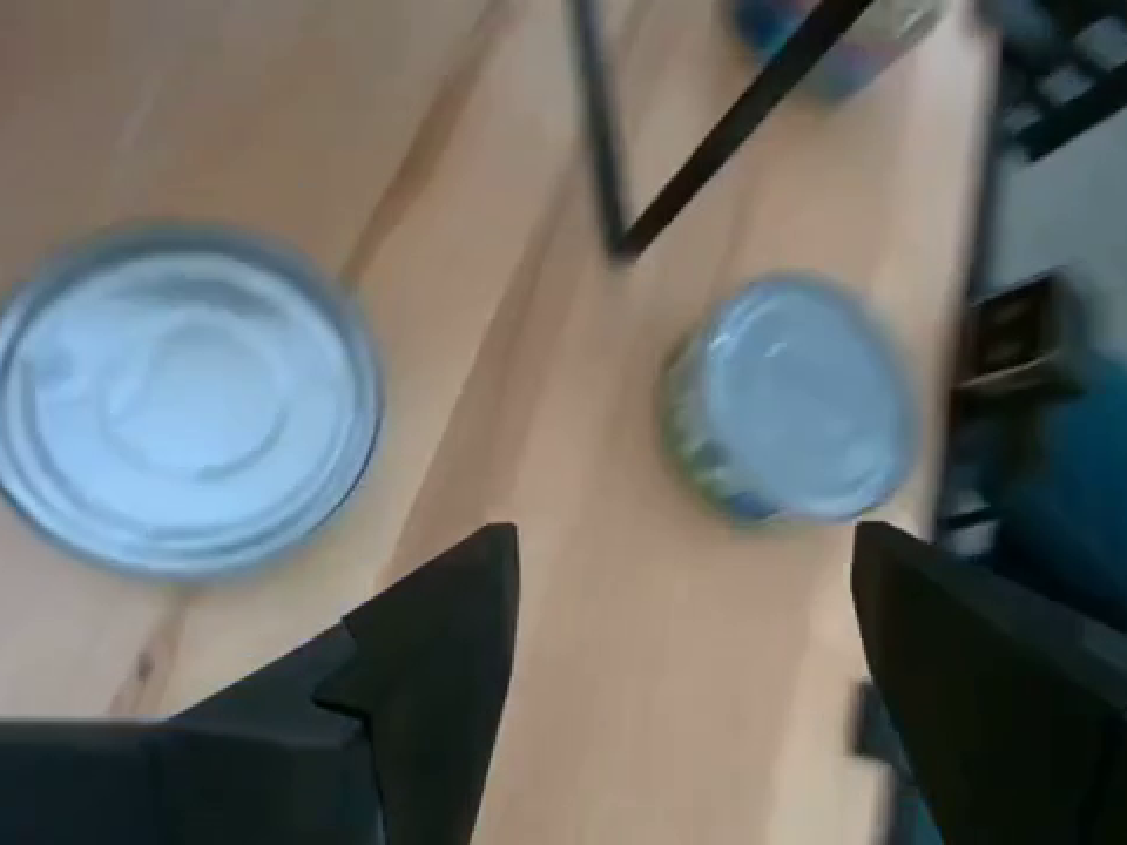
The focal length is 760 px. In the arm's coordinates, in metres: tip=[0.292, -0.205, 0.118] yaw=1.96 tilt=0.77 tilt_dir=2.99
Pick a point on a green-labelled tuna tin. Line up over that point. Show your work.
Green-labelled tuna tin: pixel (790, 421)
Going straight down, the gripper lands at: (439, 611)
Error right in the picture ≈ 0.106 m
Error up in the picture ≈ 0.063 m
Picture right, in the arm's axes = (cos(yaw), sin(yaw)) = (cos(1.96), sin(1.96)) = (-0.379, 0.925)
Picture up, in the arm's axes = (-sin(yaw), cos(yaw)) = (-0.925, -0.379)
Move = error right × picture right + error up × picture up = 0.106 × (-0.379, 0.925) + 0.063 × (-0.925, -0.379) = (-0.098, 0.074) m
Target = tip + move = (0.292, -0.205) + (-0.098, 0.074) = (0.194, -0.131) m
Length of the move = √((-0.098)² + 0.074²) = 0.123 m
Already lined up (within 0.02 m)? 0.123 ≥ 0.02, so no
